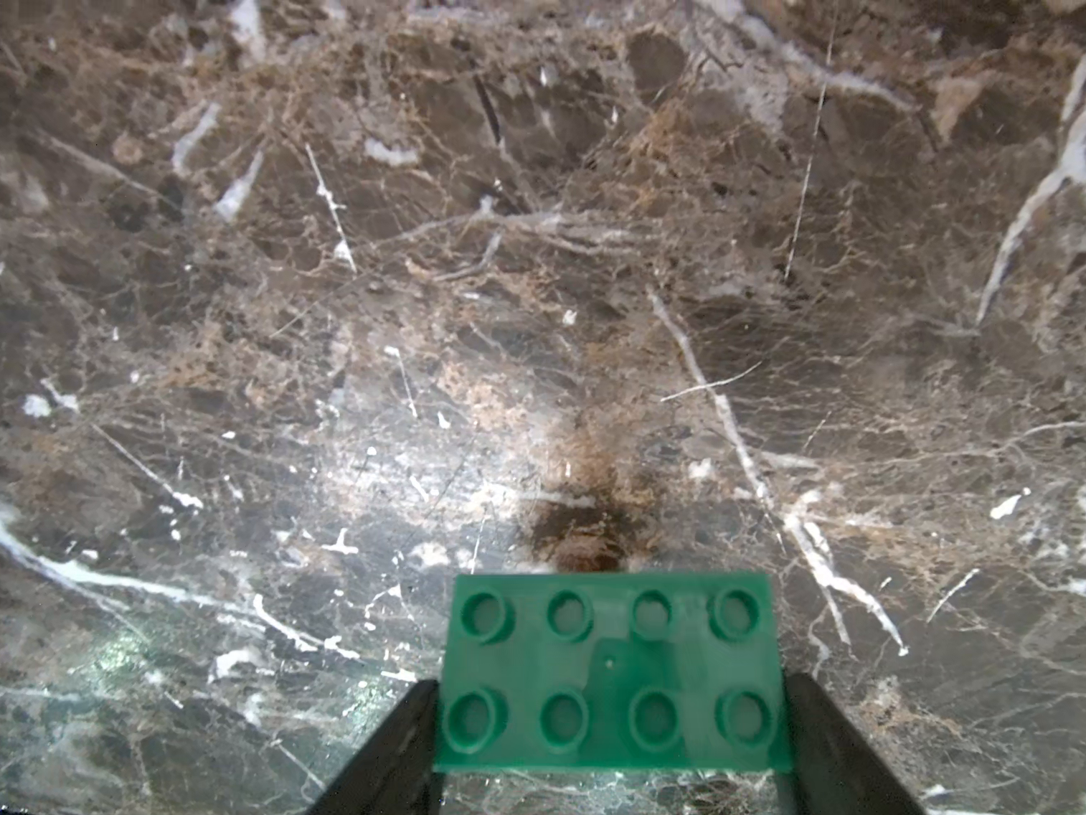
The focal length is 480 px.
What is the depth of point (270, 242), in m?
0.15
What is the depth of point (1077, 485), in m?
0.17
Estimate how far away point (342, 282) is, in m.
0.16
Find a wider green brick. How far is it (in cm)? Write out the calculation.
Location: (599, 671)
Opposite edges: (442, 672), (780, 672)
Size in the image = 780 − 442 = 338 px
Physical size ≈ 5.9 cm
Depth = focal length × physical size ÷ size in the image = 480 × 5.9 ÷ 338 = 8.4 cm
